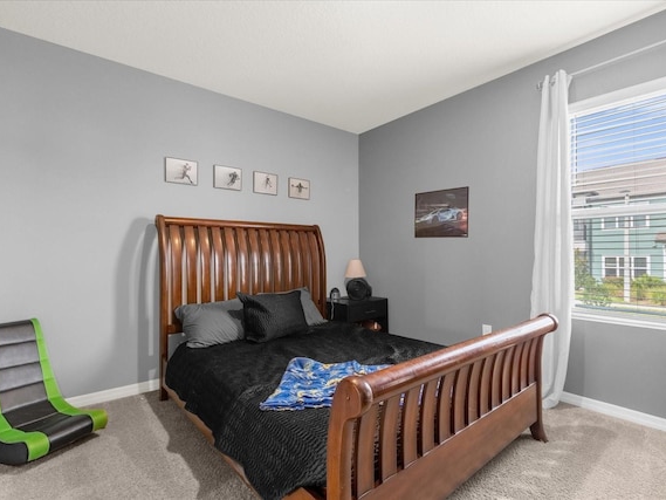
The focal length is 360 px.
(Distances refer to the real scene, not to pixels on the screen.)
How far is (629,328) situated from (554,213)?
940 mm

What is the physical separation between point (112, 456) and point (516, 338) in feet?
7.84

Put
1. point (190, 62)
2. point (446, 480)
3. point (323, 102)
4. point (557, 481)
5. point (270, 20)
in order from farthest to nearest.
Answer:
1. point (323, 102)
2. point (190, 62)
3. point (270, 20)
4. point (557, 481)
5. point (446, 480)

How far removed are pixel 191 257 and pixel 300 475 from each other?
7.43ft

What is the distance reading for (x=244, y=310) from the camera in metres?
2.95

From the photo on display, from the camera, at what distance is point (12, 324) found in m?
2.47

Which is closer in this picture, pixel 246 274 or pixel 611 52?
pixel 611 52

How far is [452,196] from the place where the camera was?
11.7ft

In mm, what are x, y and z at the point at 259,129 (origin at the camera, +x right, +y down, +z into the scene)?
(-766, -1260, 3797)

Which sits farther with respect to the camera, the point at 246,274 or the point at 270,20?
the point at 246,274

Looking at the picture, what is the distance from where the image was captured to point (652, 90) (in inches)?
93.1

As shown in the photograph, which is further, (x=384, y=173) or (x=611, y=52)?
(x=384, y=173)

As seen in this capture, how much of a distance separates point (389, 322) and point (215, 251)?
7.10 feet

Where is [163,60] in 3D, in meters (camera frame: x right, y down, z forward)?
(-1.36, -1.52, 2.94)

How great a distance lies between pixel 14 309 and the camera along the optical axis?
8.56ft

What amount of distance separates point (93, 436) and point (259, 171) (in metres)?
2.59

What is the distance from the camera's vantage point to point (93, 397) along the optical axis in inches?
114

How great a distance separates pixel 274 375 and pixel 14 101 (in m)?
2.65

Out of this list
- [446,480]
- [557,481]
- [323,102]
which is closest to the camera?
[446,480]

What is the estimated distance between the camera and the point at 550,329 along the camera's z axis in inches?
83.2

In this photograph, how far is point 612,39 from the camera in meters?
2.51

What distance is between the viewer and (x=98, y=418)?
2.34m

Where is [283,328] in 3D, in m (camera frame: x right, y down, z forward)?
(-0.39, 0.63, 2.90)
